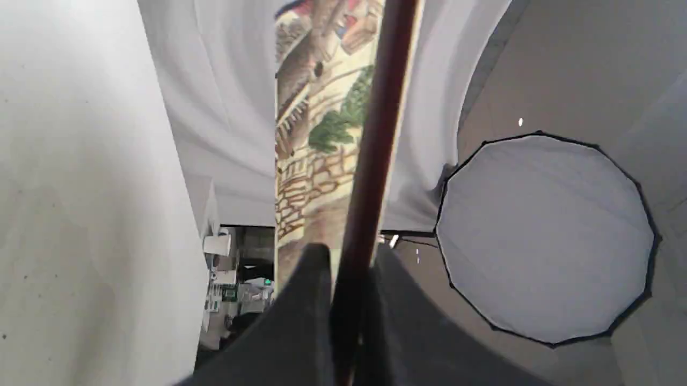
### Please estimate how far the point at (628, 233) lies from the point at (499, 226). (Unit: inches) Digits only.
22.5

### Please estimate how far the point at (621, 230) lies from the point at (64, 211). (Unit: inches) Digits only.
93.7

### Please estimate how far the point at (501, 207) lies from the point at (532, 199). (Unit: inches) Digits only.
5.8

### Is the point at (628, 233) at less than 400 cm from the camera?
yep

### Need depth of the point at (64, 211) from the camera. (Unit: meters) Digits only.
0.250

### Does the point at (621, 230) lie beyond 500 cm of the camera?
nope

